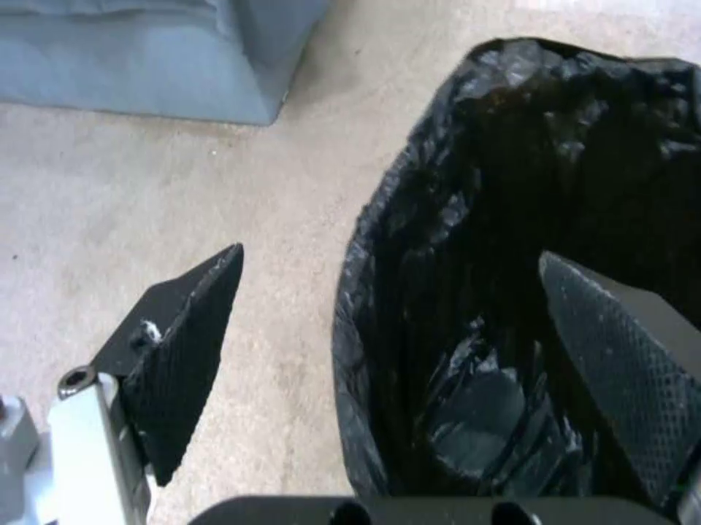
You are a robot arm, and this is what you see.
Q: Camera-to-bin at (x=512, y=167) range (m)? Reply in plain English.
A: Judging by eye, the bin at (x=512, y=167) is 0.240 metres from the camera.
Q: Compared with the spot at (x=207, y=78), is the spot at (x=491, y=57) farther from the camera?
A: no
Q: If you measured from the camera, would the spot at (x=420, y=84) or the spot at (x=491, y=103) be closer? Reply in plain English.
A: Between the spot at (x=420, y=84) and the spot at (x=491, y=103), the one that comes first in depth is the spot at (x=491, y=103).
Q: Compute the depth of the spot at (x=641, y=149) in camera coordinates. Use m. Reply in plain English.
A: The z-distance from the camera to the spot at (x=641, y=149) is 0.213 metres.
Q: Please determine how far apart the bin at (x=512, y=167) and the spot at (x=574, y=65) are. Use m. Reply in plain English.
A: The segment joining the bin at (x=512, y=167) and the spot at (x=574, y=65) has a length of 0.055 metres.
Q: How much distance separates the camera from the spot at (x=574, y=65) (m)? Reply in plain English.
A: Judging by eye, the spot at (x=574, y=65) is 0.207 metres from the camera.
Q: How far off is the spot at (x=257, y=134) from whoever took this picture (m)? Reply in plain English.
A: The estimated depth of the spot at (x=257, y=134) from the camera is 0.645 metres.
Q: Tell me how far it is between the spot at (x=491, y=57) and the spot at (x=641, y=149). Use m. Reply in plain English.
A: Between the spot at (x=491, y=57) and the spot at (x=641, y=149), the distance is 0.098 metres.
